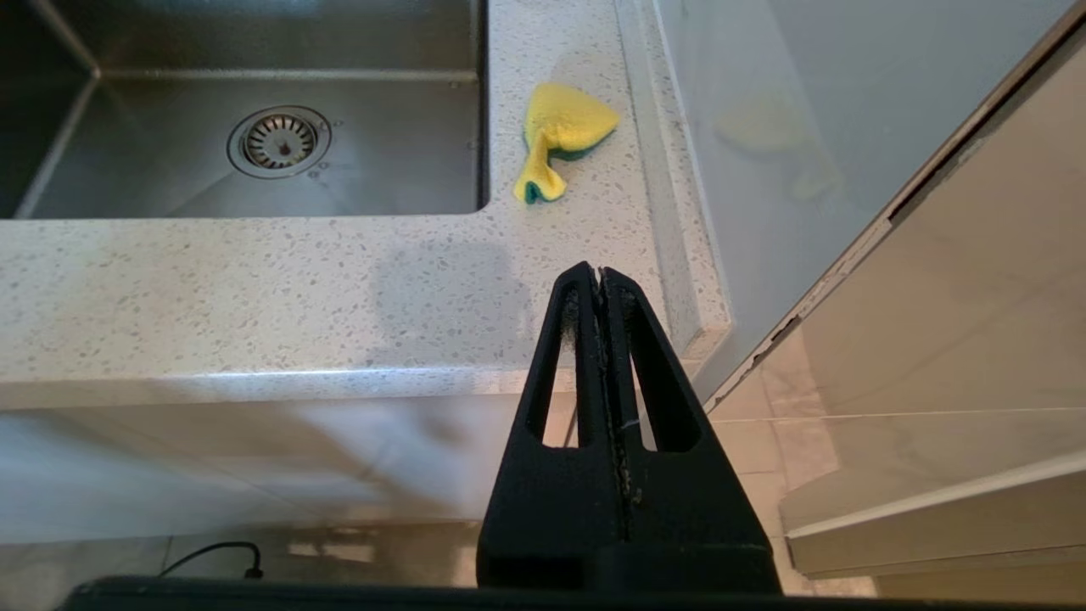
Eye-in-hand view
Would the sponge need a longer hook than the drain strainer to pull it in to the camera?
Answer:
no
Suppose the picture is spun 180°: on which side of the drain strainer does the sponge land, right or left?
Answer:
left
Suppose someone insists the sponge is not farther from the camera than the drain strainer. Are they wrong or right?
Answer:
right
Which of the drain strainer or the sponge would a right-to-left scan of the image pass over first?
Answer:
the sponge
